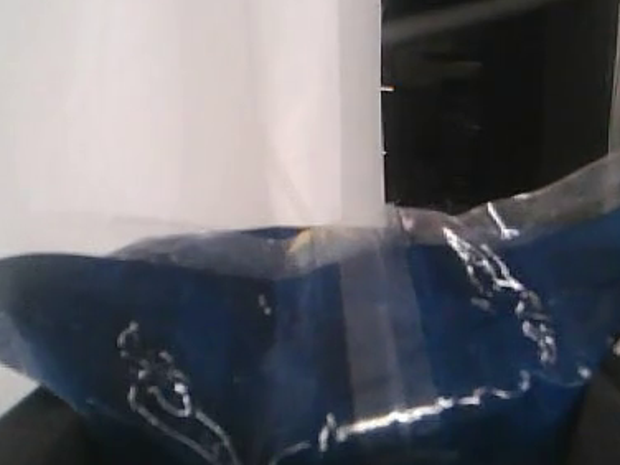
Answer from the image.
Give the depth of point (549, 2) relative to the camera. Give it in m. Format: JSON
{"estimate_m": 2.14}
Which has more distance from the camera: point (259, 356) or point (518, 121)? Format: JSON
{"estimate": "point (518, 121)"}
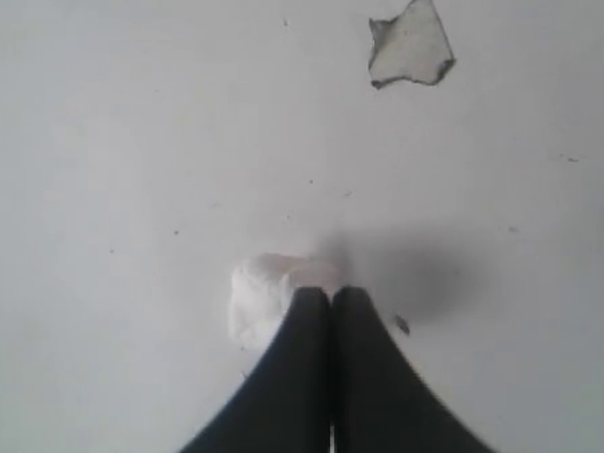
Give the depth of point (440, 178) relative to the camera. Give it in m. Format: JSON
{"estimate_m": 0.16}
